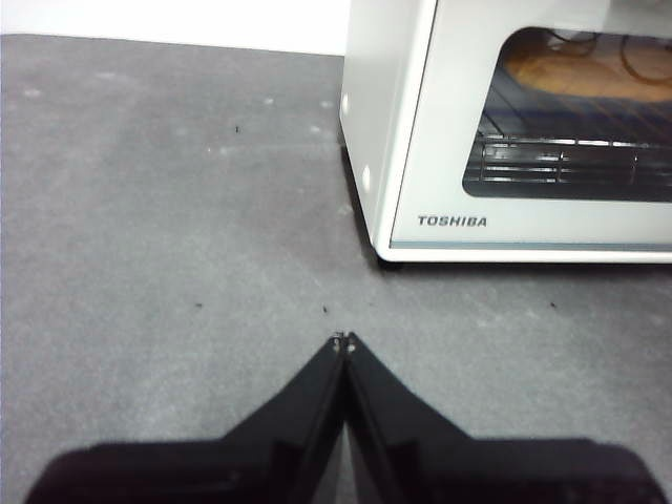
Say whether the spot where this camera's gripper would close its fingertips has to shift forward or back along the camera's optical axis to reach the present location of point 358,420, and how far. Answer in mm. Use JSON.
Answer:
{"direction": "back", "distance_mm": 26}

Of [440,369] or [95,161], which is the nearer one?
[440,369]

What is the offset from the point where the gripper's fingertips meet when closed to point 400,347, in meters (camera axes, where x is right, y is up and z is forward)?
(0.030, -0.022, 0.139)

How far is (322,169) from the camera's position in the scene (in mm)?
415

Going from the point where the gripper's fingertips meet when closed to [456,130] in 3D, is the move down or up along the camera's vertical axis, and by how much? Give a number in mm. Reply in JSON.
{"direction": "up", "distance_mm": 90}

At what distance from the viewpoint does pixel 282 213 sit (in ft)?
1.16

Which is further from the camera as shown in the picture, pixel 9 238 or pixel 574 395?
pixel 9 238

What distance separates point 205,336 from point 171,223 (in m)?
0.11

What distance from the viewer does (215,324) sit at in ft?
0.86

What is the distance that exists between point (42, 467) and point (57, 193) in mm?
218

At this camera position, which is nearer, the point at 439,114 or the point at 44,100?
the point at 439,114

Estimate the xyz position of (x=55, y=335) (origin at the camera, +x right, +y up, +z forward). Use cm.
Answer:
(-14.9, -4.3, 24.8)

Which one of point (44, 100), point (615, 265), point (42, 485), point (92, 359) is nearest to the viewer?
point (42, 485)

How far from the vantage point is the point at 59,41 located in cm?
62.6

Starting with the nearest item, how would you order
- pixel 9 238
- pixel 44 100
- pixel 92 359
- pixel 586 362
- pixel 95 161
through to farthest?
pixel 92 359 → pixel 586 362 → pixel 9 238 → pixel 95 161 → pixel 44 100

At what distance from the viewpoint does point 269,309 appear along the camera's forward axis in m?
0.28

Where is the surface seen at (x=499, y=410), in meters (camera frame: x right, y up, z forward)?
(0.077, -0.078, 0.236)

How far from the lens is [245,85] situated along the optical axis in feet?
1.83

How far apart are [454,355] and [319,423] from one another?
0.19m

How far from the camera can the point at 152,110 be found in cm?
47.8

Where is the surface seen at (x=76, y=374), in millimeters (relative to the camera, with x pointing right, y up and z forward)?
(-129, -59, 230)

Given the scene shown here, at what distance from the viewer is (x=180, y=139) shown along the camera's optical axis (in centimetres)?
43.5

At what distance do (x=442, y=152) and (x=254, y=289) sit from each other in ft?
0.44

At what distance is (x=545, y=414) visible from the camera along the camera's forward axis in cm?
23.7

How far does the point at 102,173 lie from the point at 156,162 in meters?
0.04

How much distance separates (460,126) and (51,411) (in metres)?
0.23

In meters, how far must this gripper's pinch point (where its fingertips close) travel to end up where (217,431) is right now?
0.12
